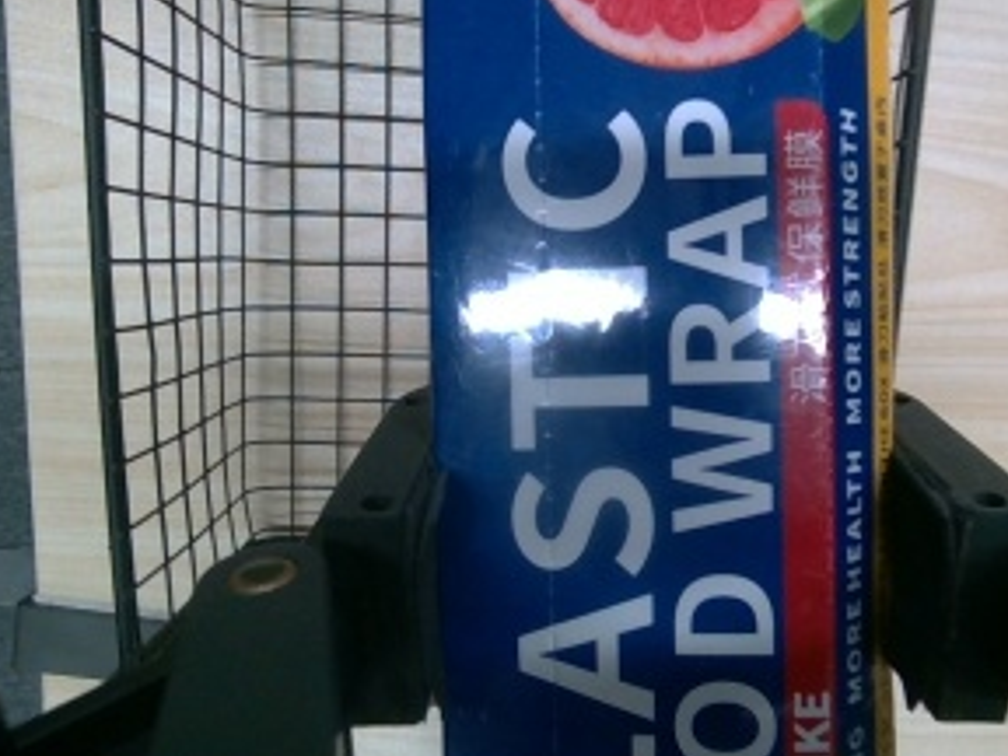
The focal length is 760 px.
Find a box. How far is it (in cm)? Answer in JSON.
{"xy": [656, 103], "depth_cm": 7.7}
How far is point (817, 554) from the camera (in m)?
0.079
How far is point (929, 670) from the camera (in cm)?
7.6
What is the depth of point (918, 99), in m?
0.140
